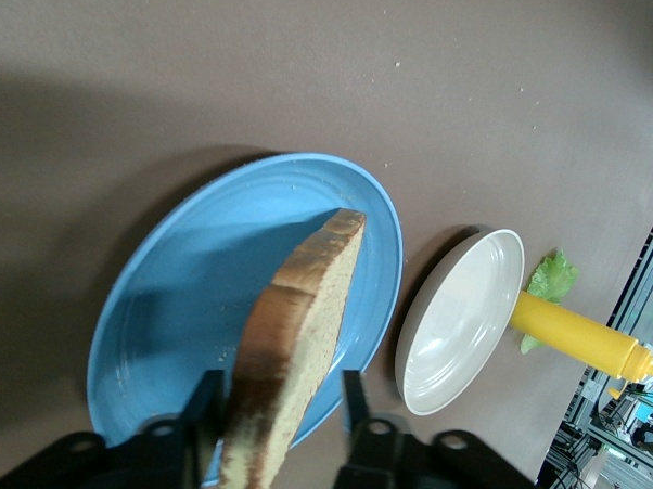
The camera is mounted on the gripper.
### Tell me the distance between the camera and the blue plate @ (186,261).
~7.9 in

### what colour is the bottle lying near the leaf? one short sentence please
the bottle is yellow.

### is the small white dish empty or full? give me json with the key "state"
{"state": "empty"}

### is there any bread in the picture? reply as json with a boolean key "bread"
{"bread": true}

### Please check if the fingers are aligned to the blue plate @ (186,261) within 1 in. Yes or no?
no

